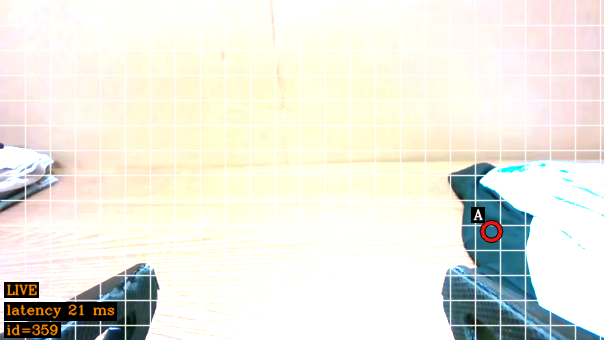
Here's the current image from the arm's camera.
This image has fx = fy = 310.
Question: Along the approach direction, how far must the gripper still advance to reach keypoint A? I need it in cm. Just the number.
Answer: 24.0

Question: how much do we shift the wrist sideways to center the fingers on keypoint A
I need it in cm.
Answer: right by 23.7

